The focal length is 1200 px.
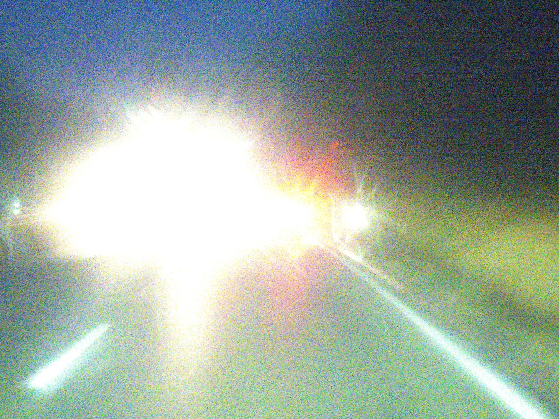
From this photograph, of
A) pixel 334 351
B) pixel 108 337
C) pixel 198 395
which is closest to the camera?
pixel 198 395

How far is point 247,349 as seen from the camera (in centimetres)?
1115

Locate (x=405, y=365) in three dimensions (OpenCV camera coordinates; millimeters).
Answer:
(1095, 1345, 10407)

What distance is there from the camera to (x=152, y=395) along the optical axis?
878cm

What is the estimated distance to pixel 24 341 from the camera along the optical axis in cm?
1153

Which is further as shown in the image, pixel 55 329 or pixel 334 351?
pixel 55 329

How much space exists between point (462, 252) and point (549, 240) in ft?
13.6

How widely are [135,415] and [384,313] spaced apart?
23.1ft

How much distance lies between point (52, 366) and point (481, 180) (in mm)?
28580

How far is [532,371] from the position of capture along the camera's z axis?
9665 mm

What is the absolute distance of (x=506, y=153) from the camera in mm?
36373

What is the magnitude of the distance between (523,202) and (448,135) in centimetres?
2040

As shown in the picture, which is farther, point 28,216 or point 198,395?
point 28,216

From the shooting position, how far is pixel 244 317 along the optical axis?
44.9ft

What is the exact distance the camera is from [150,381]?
31.2ft

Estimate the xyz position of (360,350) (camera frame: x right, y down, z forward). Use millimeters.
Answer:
(777, 1347, 11499)

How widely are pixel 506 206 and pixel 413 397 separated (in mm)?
17961

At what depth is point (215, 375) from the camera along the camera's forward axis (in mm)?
9530

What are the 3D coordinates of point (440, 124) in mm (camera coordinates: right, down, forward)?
(6072, -3208, 45165)

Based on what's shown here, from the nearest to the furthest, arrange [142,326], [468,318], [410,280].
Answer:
[142,326] → [468,318] → [410,280]

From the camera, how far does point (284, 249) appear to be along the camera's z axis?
82.6ft

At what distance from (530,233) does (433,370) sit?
1048 centimetres
